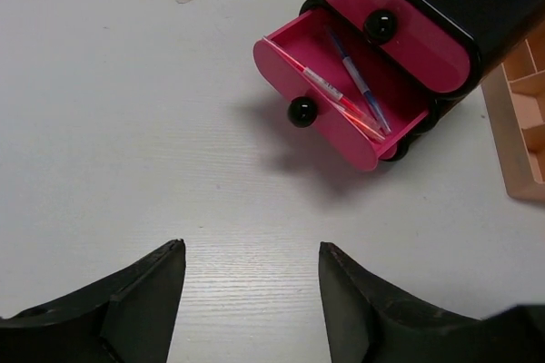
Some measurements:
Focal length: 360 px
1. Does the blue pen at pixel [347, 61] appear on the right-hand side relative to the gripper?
yes
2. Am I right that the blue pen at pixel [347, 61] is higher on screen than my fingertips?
yes
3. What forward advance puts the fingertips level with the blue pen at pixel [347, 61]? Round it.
30 cm
